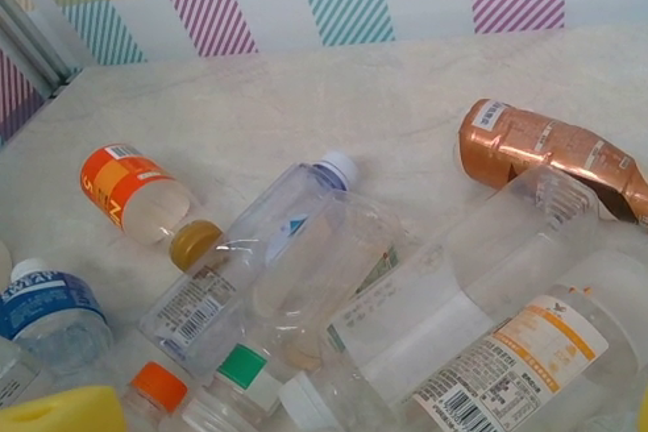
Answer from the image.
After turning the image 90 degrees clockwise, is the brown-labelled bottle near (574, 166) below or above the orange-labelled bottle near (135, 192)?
below
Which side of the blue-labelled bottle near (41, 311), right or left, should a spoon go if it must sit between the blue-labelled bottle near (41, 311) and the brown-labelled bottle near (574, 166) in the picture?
right
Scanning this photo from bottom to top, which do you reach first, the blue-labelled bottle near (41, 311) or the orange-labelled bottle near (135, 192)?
the blue-labelled bottle
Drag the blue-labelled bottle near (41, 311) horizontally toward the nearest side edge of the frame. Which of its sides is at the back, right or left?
right
